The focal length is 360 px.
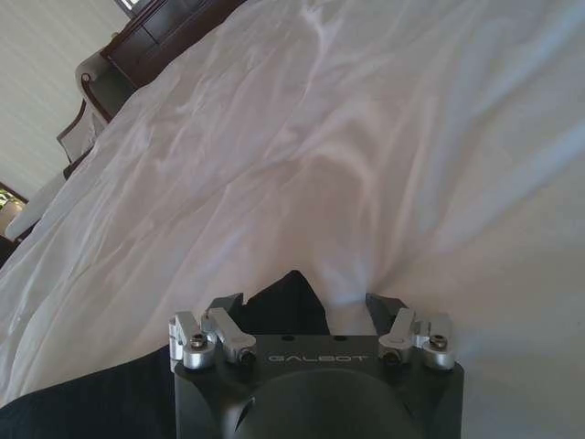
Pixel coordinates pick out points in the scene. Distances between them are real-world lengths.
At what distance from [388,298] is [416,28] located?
0.908 feet

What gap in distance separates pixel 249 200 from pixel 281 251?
87 millimetres

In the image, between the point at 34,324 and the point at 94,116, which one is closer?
the point at 34,324

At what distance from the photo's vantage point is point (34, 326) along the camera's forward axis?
430 mm

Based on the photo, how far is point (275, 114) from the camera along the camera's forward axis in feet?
1.387

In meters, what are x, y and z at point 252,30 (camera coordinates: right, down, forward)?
(-0.087, -0.464, 0.858)

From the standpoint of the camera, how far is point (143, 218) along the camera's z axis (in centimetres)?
45.2

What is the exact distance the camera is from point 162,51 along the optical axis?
8.698 ft

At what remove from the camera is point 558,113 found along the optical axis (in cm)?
18.3

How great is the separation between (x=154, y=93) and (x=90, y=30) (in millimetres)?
2504

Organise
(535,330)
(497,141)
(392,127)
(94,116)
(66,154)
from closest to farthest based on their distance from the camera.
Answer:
1. (535,330)
2. (497,141)
3. (392,127)
4. (94,116)
5. (66,154)

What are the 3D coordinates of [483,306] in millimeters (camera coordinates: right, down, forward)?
(83, 36, 153)

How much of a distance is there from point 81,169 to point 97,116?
2.005 meters

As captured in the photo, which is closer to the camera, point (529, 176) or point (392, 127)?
point (529, 176)

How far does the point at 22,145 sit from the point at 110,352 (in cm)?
416.2

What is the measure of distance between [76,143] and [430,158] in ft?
12.664

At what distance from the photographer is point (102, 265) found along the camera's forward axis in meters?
0.417

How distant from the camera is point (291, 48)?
54.1 cm

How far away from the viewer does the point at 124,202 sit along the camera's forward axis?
0.525 meters

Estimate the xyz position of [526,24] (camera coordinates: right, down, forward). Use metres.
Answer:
(0.153, -0.128, 0.229)

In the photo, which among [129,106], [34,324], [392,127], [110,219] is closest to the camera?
[392,127]

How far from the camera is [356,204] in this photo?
9.36 inches

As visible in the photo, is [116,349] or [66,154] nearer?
[116,349]
